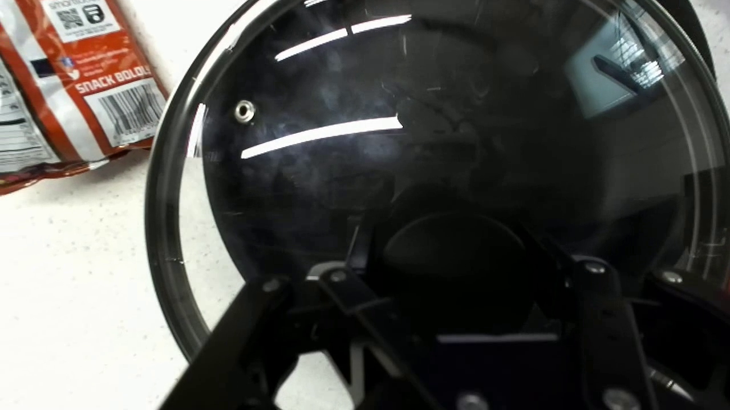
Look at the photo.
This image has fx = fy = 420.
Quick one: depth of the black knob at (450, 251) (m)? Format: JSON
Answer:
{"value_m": 0.147}
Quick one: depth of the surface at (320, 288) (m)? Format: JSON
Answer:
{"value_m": 0.117}
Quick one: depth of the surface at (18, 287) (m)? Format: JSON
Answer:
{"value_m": 0.319}
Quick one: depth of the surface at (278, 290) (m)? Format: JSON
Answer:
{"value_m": 0.114}
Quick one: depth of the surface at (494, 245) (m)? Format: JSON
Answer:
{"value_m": 0.148}
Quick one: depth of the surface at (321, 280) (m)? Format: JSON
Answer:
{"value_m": 0.119}
